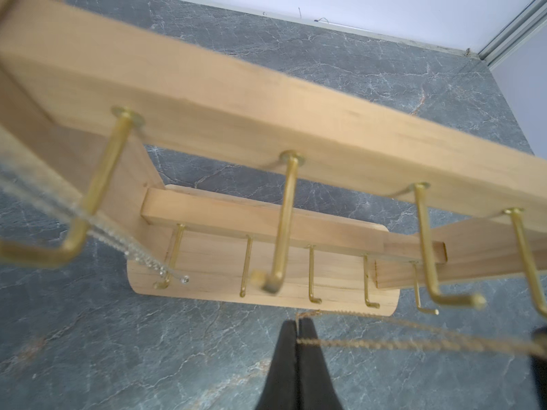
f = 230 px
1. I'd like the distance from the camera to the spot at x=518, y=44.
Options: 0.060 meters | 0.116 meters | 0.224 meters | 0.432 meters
0.432 meters
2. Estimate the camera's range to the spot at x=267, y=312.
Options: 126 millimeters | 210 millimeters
210 millimeters
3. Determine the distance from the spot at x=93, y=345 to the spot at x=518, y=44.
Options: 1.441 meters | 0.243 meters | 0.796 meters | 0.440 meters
0.796 meters
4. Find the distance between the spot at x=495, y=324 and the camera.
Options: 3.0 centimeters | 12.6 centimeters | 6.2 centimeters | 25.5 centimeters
25.5 centimeters
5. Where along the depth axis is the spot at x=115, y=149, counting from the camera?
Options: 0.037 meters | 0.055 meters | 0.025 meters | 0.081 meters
0.055 meters
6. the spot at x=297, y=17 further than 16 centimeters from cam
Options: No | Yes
Yes
